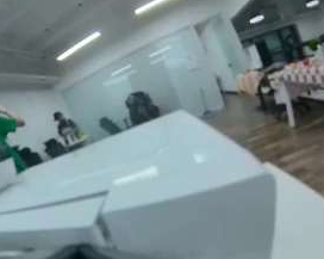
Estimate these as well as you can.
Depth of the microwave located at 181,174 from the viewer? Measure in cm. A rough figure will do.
~12 cm
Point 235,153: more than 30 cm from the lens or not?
no
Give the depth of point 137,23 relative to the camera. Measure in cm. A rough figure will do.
~480 cm
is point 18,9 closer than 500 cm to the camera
yes
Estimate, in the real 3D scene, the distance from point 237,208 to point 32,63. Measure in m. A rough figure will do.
~5.65 m
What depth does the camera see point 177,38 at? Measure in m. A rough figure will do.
~4.90 m
